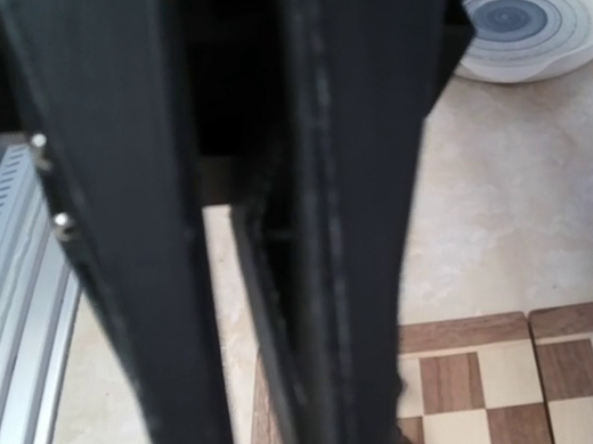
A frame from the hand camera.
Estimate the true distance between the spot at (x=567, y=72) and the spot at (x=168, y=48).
~44.1 centimeters
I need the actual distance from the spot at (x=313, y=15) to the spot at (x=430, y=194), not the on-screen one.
~33.3 centimeters
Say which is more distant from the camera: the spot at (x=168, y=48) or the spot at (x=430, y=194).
the spot at (x=430, y=194)
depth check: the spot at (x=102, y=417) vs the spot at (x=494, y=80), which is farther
the spot at (x=494, y=80)
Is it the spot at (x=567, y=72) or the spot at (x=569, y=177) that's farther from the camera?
the spot at (x=567, y=72)
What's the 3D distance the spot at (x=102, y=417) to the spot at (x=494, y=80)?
~36.1 centimeters
